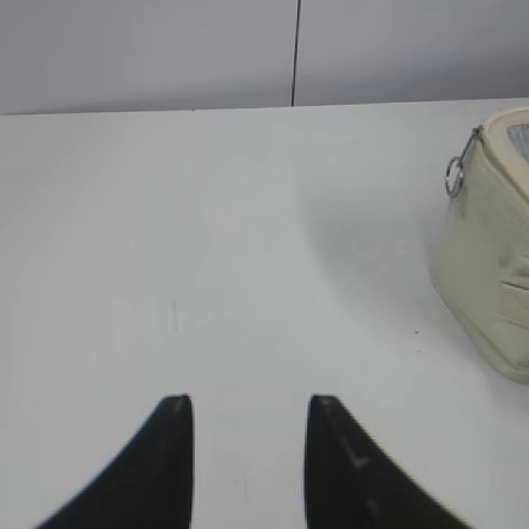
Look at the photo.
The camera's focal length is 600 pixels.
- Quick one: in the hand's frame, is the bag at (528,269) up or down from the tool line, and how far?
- It's 0.061 metres down.
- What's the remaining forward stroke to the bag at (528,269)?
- That'd be 0.263 metres.
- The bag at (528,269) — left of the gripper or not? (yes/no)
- No.
